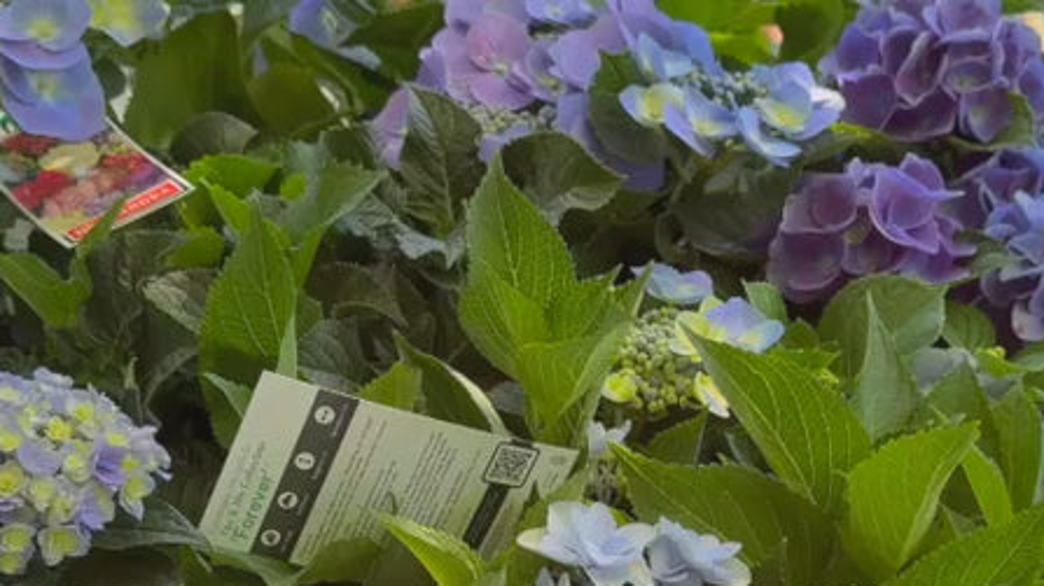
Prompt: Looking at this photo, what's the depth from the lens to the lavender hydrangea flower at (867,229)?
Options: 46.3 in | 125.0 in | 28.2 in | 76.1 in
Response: 46.3 in

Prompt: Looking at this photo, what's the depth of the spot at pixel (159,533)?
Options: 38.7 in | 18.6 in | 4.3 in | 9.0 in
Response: 38.7 in

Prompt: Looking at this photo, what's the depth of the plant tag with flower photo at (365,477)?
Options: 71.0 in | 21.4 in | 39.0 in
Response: 39.0 in

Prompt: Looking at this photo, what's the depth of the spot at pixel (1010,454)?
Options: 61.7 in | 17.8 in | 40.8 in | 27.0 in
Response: 40.8 in

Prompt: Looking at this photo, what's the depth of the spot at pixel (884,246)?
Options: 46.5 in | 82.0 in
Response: 46.5 in

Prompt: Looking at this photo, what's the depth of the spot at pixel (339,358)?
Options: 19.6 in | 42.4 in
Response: 42.4 in

